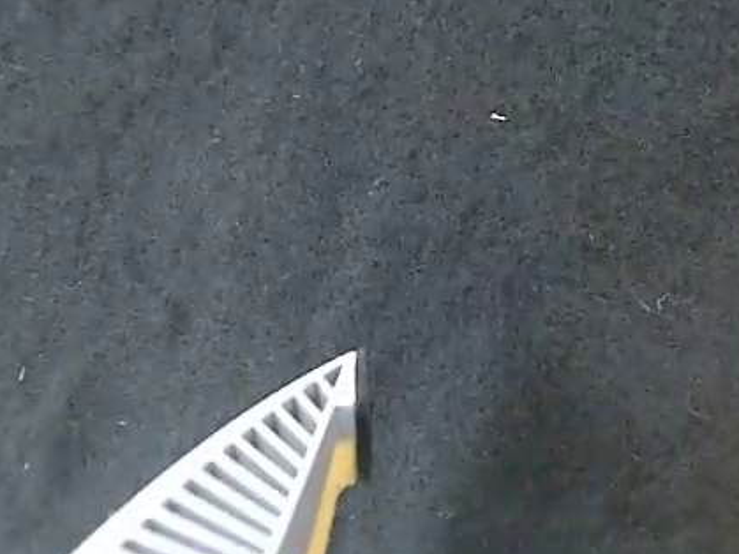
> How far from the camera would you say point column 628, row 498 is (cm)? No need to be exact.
14
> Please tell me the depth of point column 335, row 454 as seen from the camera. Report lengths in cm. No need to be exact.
12
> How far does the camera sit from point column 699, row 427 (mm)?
144
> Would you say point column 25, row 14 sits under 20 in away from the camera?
Yes
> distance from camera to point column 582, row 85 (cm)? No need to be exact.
16
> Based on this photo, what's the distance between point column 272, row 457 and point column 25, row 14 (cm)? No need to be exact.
13
